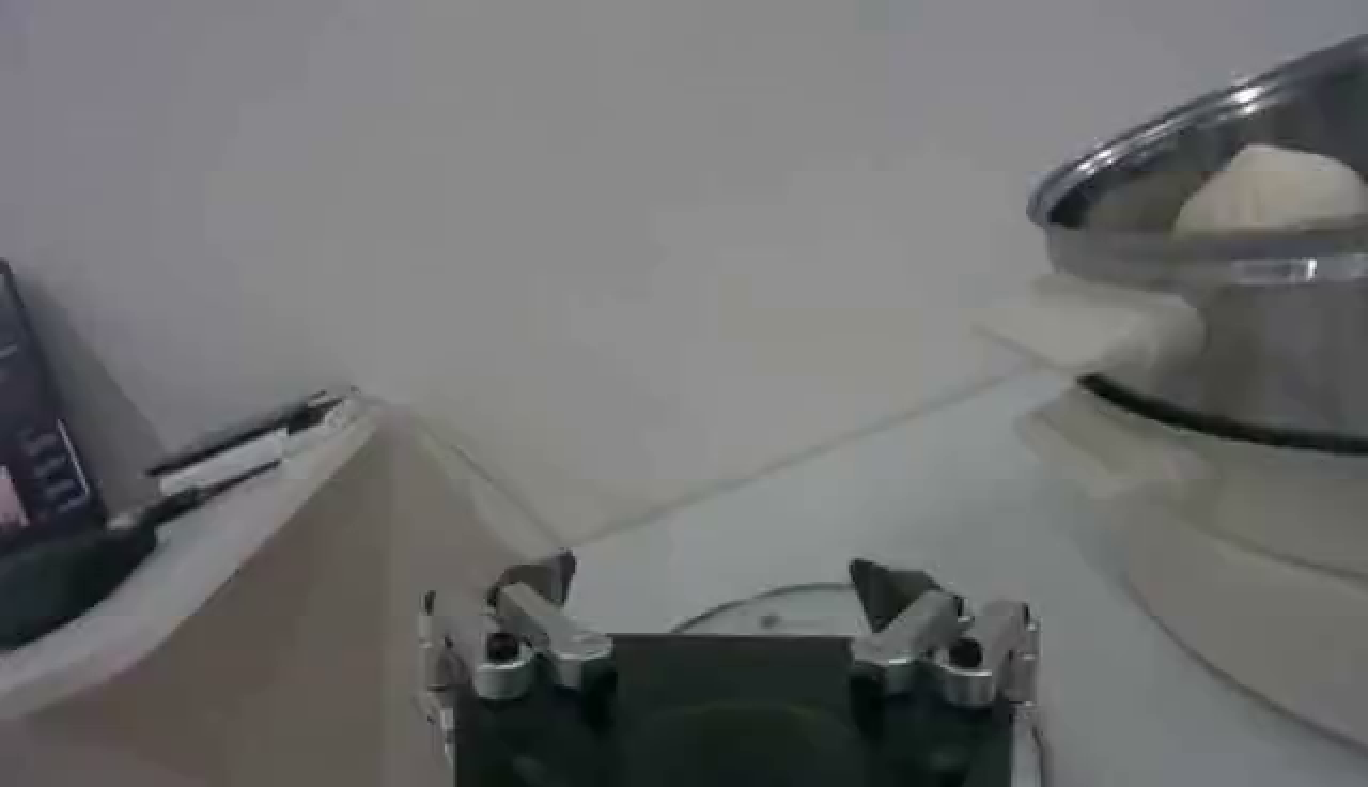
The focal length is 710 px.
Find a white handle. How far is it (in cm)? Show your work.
Pixel: (1084, 326)
Opposite edges: (991, 308), (1196, 349)
Span in the image = sqrt((1196 - 991)**2 + (349 - 308)**2) = 209 px
True span ~ 8.0 cm
Distance from the camera = focal length * true span / span in the image = 710 * 8.0 / 209 = 27.2 cm
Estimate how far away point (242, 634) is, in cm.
77.0
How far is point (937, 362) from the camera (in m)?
0.648
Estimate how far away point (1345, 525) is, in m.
0.227
